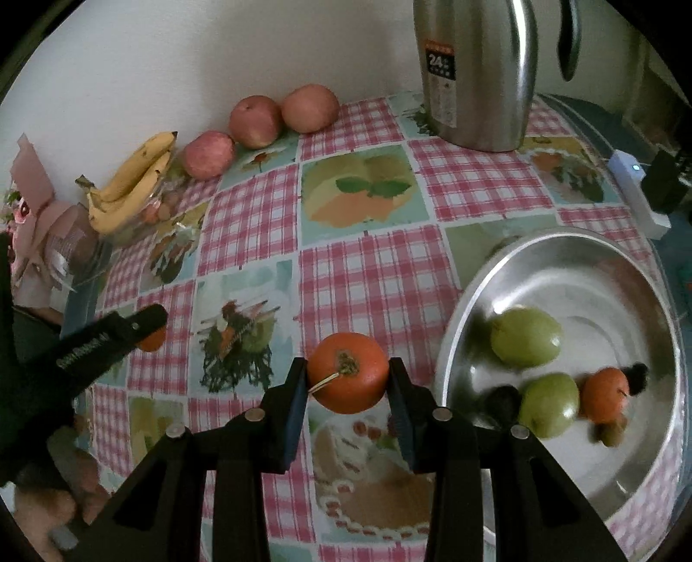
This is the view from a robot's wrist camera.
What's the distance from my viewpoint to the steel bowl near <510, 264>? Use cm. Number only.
15.0
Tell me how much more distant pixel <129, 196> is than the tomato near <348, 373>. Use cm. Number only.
17.2
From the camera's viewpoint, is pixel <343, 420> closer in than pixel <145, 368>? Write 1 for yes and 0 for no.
1
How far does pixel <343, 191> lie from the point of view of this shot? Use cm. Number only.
23.9
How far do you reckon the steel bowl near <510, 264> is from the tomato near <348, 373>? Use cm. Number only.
12.9
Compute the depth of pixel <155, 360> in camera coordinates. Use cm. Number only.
23.2
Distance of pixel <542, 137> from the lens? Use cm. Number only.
21.2
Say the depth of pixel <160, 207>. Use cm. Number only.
29.9
